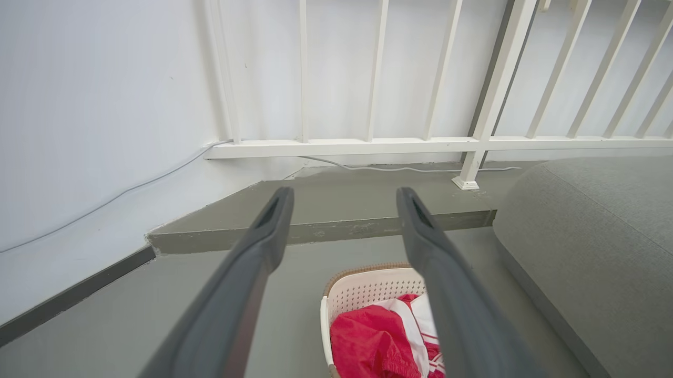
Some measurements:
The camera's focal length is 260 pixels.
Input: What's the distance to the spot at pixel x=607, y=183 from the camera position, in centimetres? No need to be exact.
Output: 47 centimeters.
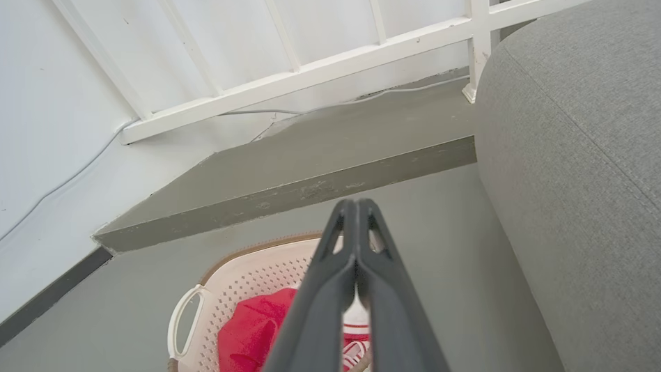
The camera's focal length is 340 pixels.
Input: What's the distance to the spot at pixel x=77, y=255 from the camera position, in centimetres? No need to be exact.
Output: 87 centimeters.
